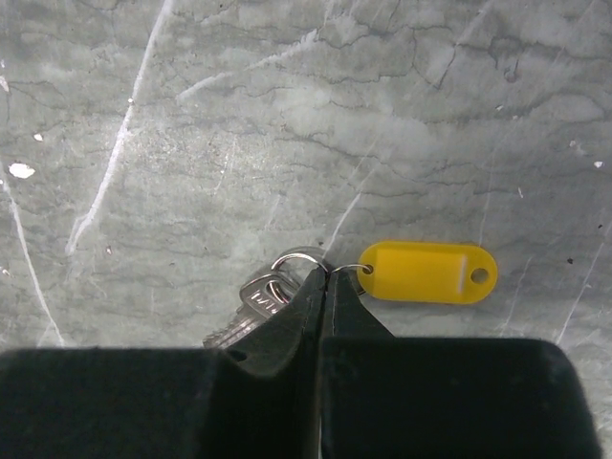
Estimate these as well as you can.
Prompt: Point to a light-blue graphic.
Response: No light-blue graphic visible

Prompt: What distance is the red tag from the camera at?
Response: Can't see any red tag

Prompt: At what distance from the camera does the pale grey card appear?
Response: No pale grey card in view

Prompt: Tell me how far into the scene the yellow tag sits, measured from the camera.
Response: About 5.6 inches

